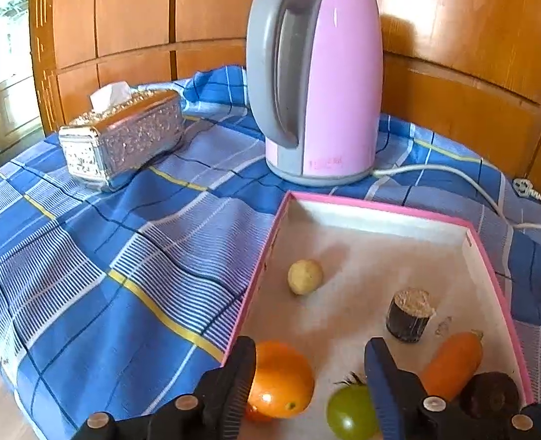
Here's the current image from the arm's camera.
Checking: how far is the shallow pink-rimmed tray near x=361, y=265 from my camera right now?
The depth is 9.8 inches.
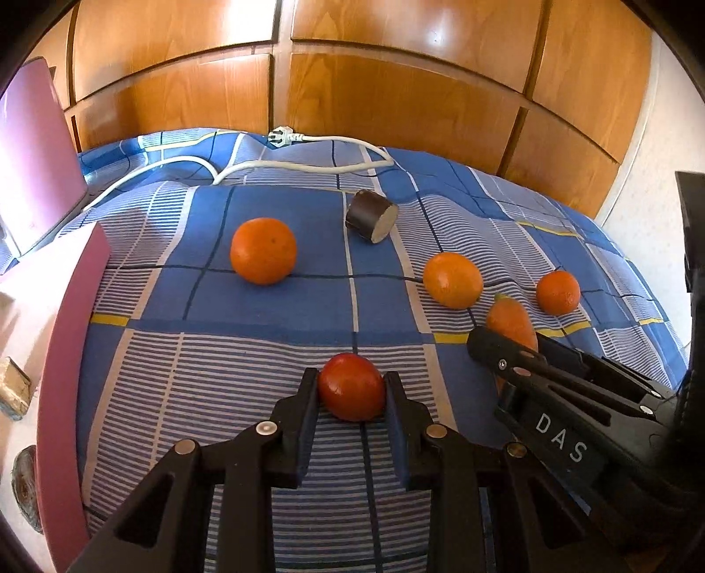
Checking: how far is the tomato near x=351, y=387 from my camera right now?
The depth is 4.1 inches.
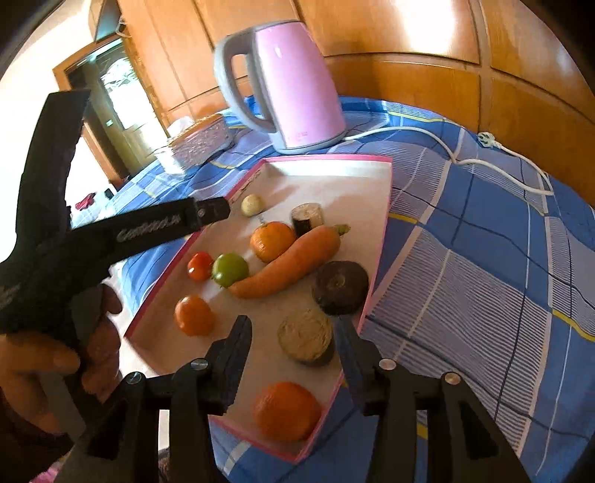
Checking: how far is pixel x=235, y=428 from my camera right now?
The depth is 4.4 inches.
